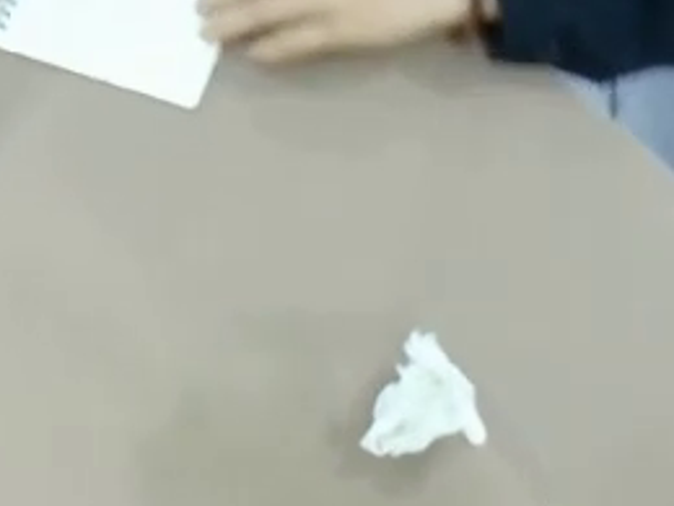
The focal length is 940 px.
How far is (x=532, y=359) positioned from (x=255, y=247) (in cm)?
16.9

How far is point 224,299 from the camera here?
1.722 feet

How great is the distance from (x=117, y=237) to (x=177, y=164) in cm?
5.4

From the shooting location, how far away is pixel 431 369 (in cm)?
51.0

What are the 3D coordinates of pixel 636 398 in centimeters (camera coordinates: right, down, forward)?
(17.3, 8.2, 51.9)

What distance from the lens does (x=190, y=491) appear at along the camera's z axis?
0.505 m

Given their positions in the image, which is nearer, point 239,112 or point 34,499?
point 34,499

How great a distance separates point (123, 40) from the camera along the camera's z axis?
1.811 feet

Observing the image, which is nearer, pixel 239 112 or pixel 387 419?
pixel 387 419

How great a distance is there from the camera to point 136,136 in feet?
1.778

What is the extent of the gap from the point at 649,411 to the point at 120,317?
30.7cm

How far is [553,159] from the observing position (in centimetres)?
54.6

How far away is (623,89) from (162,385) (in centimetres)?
118.7

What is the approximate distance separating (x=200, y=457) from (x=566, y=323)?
0.220m

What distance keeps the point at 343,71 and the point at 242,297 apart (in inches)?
5.76

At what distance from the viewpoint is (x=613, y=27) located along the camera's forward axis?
0.515 meters

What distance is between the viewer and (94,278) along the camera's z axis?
20.69 inches

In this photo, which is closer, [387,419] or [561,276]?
[387,419]

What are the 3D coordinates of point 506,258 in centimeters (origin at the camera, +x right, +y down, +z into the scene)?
(9.7, 0.2, 53.3)

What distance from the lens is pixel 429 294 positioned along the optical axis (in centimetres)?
52.8

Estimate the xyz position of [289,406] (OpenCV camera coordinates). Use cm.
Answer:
(-2.7, 8.4, 51.4)
